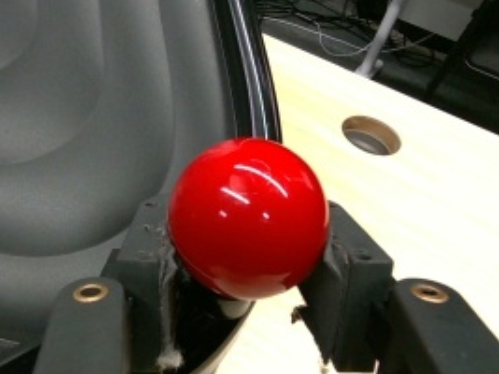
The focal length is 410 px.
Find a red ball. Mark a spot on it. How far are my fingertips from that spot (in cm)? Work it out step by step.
Where the fingertips would meet: pixel (233, 226), depth ~ 11.2 cm
Red ball: pixel (247, 202), depth ~ 7.8 cm
Forward = object depth - fingertip depth = 7.8 - 11.2 = -3.4 cm
Right of the fingertips ~ 0.0 cm
Down from the fingertips ~ -0.7 cm
Total distance = sqrt(forward**2 + right**2 + down**2) = sqrt((-3.4)**2 + 0.0**2 + (-0.7)**2) = 3.5 cm
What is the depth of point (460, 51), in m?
0.96
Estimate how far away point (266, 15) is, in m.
1.83
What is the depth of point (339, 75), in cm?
39.0
